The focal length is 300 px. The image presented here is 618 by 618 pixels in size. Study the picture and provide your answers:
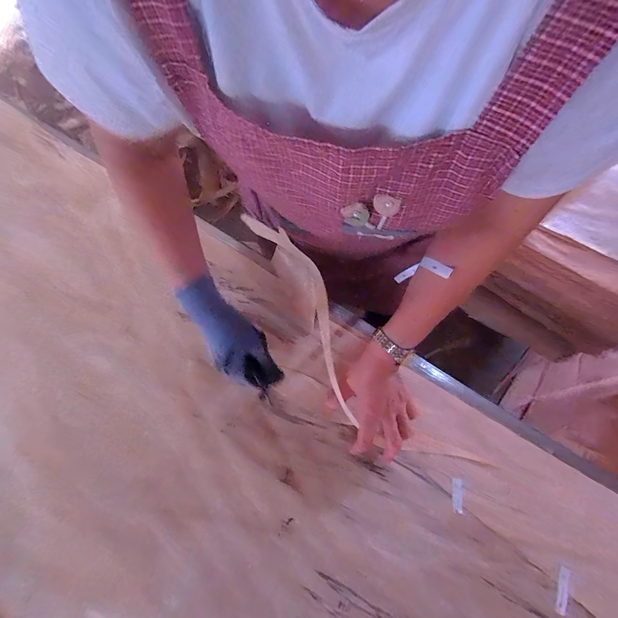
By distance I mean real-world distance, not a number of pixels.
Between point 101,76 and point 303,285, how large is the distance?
0.352 meters

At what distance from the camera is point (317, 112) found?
0.207 metres

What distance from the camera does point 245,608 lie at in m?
0.403

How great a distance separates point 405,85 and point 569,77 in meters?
0.079

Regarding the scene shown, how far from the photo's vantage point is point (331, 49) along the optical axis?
17.4 centimetres

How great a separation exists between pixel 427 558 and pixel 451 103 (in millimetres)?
525

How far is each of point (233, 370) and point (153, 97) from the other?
0.287 metres

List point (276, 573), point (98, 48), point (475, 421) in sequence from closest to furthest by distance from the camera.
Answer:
point (98, 48), point (276, 573), point (475, 421)

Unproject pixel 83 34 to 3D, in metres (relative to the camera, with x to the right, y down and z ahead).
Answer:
(-0.150, -0.182, 0.200)

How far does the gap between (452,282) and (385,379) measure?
0.153 meters

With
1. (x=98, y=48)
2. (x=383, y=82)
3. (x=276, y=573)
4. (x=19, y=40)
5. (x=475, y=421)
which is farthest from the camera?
(x=19, y=40)

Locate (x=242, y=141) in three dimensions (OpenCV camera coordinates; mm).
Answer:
(-50, -126, 227)

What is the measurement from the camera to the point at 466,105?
17.5cm

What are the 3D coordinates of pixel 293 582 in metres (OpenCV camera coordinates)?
(-0.021, 0.374, 0.411)

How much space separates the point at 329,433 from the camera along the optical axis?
44.6cm

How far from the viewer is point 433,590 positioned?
1.319ft

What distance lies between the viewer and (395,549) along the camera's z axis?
0.418 metres

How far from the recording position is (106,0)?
0.173 m

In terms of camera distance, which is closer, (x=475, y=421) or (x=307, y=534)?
(x=307, y=534)

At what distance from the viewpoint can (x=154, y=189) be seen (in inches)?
15.08

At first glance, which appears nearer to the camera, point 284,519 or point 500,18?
point 500,18

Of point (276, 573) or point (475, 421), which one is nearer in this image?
point (276, 573)

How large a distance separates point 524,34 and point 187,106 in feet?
0.737
